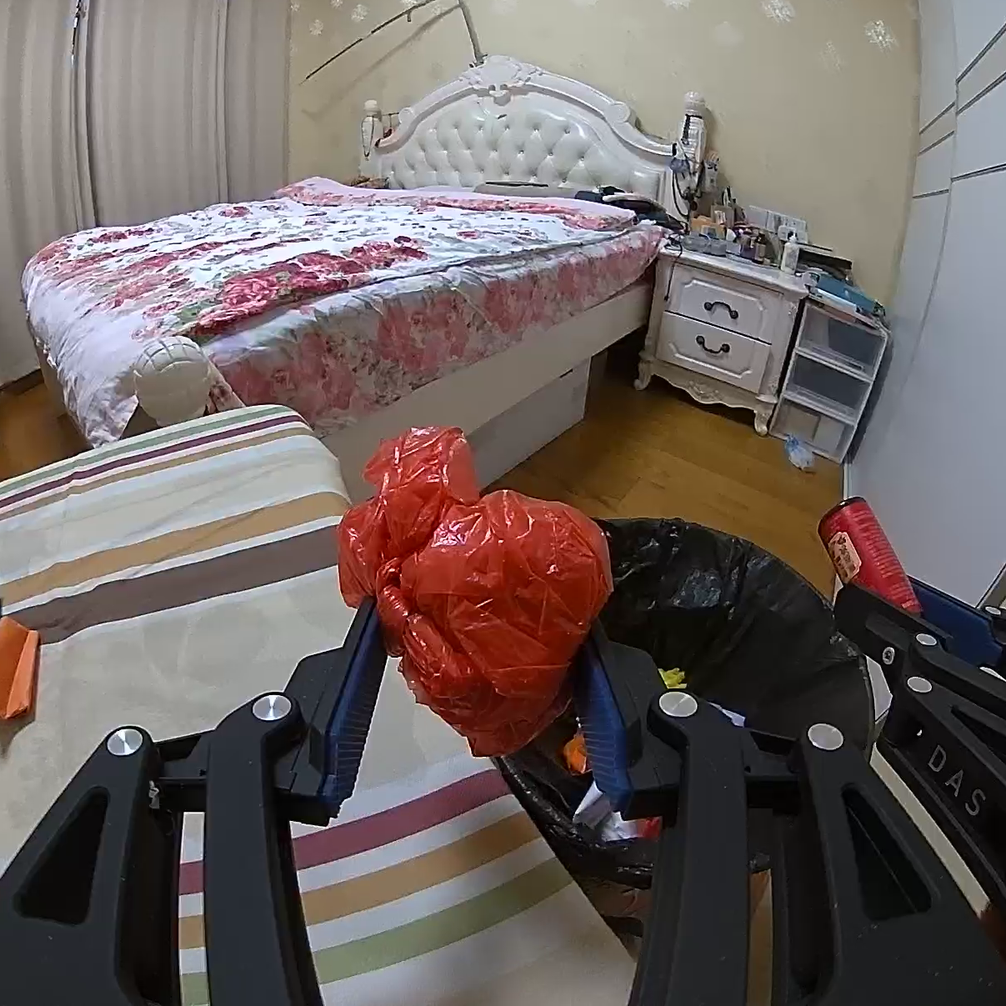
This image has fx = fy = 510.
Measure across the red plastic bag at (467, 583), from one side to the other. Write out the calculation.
Physical size ≈ 4.5 cm
Edge pixels: (404, 676), (527, 497)
Size in pixels = √((527 - 404)² + (676 - 497)²) = 217 px
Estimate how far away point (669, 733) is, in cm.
7.1
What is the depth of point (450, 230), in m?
1.052
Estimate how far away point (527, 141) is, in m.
1.926
